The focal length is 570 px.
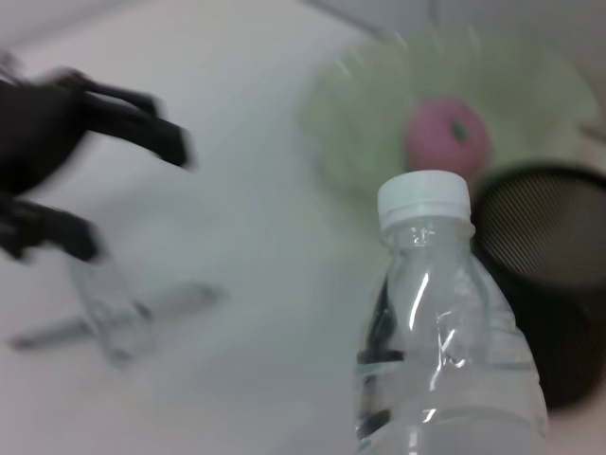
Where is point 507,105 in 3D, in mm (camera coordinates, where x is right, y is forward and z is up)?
(158, 461, 98)

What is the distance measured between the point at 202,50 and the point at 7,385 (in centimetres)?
38.7

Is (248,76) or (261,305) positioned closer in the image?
(261,305)

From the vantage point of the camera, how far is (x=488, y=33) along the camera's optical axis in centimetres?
47.4

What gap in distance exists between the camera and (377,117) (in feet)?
1.56

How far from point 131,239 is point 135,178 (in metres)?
0.07

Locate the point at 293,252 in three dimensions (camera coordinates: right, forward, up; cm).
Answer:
(-1.1, 40.2, -1.7)

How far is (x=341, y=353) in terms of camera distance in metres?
0.34

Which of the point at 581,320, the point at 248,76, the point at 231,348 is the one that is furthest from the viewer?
the point at 248,76

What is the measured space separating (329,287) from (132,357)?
13.2cm

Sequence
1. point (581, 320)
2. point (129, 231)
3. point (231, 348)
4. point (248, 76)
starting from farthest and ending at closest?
1. point (248, 76)
2. point (129, 231)
3. point (231, 348)
4. point (581, 320)

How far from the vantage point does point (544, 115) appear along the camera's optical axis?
1.456 ft

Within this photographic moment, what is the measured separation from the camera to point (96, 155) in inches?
19.95

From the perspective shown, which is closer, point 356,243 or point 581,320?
point 581,320

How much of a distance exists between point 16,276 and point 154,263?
10.2cm

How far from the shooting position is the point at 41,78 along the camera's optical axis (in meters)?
0.61

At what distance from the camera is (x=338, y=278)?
382 millimetres

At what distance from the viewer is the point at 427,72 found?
1.613ft

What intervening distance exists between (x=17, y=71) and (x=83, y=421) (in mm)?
445

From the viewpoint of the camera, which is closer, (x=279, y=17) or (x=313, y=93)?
(x=313, y=93)

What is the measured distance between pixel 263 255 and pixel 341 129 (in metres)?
0.13

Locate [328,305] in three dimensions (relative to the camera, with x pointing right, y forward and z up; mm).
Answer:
(12, 367, -49)

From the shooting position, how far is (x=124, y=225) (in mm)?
442
